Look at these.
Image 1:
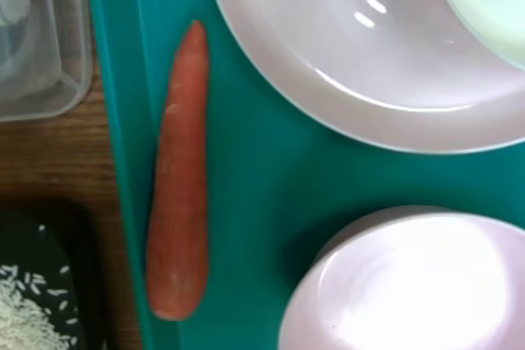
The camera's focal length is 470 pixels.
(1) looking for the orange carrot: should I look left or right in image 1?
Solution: left
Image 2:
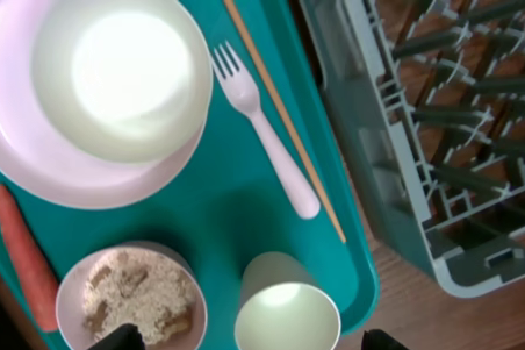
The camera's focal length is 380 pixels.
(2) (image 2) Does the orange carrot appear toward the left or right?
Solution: left
